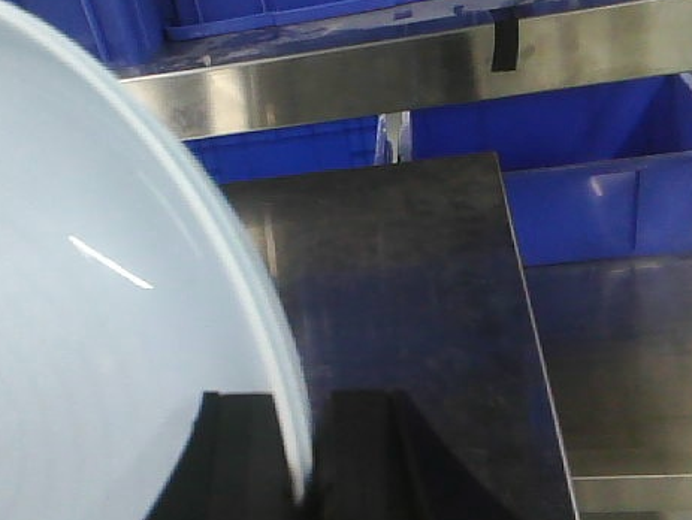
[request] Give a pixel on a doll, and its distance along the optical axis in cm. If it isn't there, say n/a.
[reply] n/a
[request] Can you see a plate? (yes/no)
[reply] Yes
